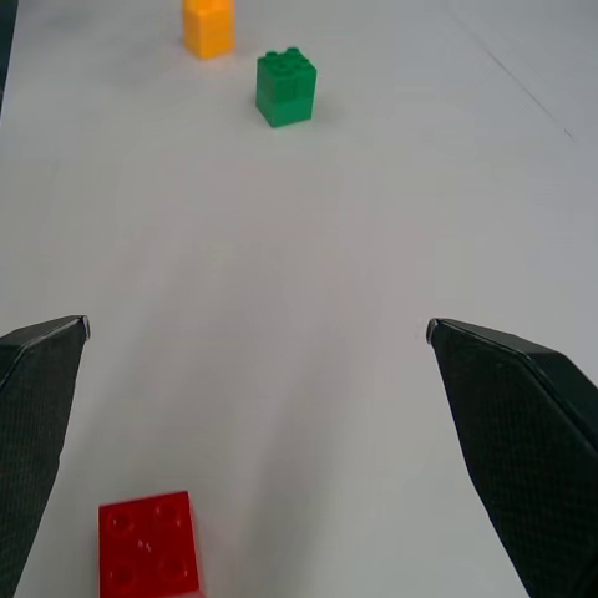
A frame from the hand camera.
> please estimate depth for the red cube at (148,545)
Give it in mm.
Approx. 157 millimetres.
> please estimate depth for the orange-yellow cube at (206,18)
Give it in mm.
Approx. 381 millimetres.
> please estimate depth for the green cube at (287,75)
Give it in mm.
Approx. 319 millimetres.
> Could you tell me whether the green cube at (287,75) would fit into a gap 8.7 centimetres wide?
Yes.
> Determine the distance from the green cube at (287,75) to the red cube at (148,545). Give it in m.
Approx. 0.284 metres.
